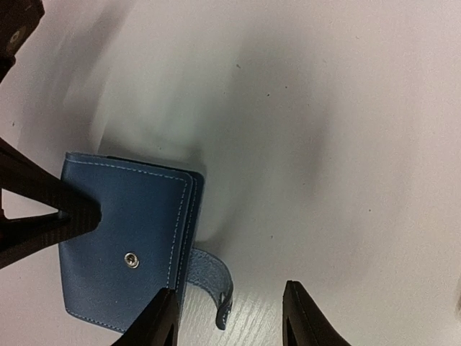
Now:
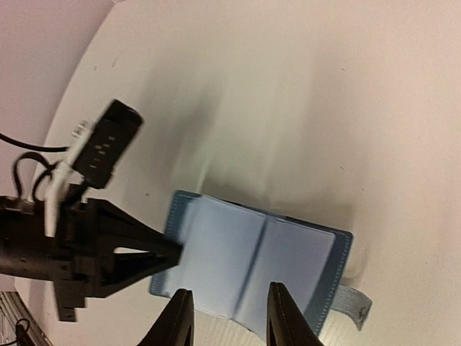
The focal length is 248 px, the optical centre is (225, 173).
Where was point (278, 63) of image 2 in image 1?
out of view
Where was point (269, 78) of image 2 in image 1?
out of view
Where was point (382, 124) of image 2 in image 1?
[301, 15]
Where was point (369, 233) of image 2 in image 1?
[277, 158]
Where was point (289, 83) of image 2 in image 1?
out of view
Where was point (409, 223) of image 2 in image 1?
[341, 146]
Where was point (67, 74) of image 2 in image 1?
out of view
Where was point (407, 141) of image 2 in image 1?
[337, 38]
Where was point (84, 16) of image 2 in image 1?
out of view
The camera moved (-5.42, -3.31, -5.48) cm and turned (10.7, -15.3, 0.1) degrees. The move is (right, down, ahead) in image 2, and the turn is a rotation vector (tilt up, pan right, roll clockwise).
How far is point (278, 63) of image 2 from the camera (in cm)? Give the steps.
In image 1: out of view, so can't triangulate
Depth ≈ 24.1 cm
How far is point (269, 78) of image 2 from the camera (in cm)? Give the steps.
In image 1: out of view, so can't triangulate
Depth ≈ 24.2 cm
